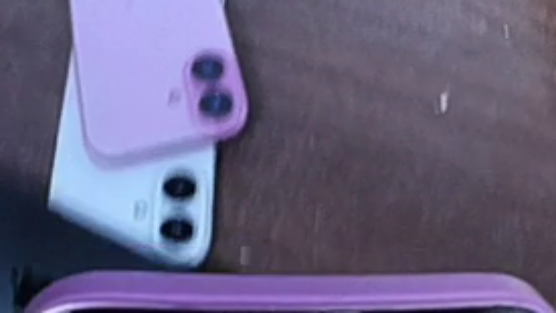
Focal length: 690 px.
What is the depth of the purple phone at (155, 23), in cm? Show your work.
Physical size ≈ 6.8 cm
Edge pixels: (76, 42), (222, 7)
Size in pixels = sqrt((222 - 76)^2 + (42 - 7)^2) = 150 px
Depth = focal length * physical size / size in pixels = 690 * 6.8 / 150 = 31.3 cm
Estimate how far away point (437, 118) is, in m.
0.302
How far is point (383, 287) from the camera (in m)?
0.079
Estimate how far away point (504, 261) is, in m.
0.275
